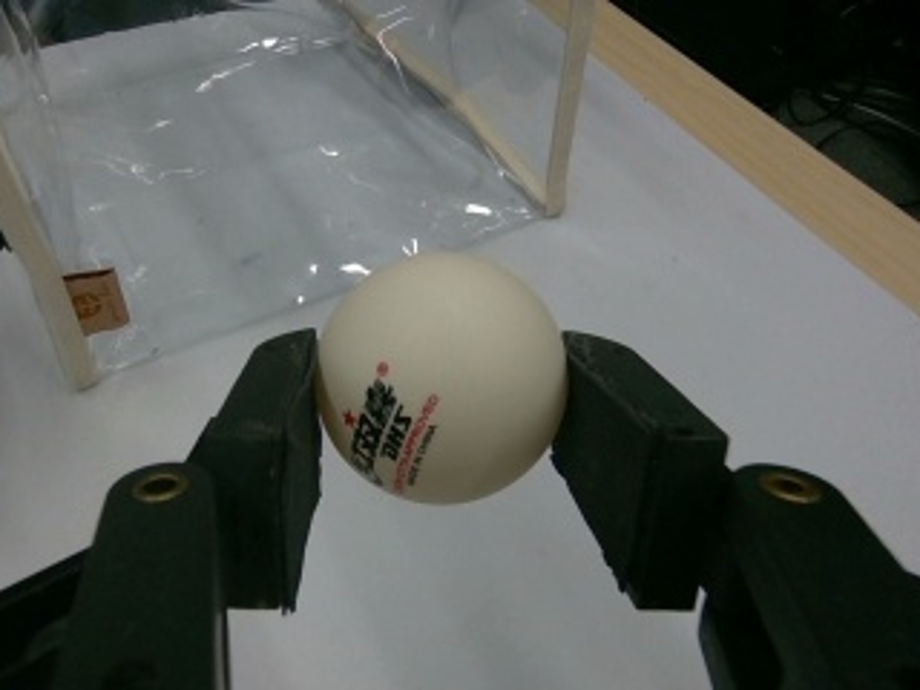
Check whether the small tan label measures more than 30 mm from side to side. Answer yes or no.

No.

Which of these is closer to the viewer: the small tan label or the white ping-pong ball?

The white ping-pong ball.

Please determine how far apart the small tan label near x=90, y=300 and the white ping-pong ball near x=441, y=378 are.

Approximately 194 mm.

